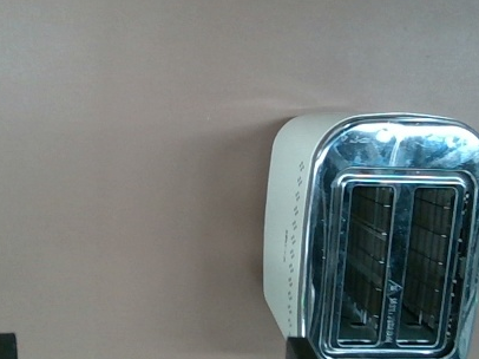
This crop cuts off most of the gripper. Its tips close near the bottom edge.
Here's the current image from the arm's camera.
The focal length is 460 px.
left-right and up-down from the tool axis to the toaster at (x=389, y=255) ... right by 185mm and down by 29mm
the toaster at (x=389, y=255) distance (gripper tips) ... 285mm
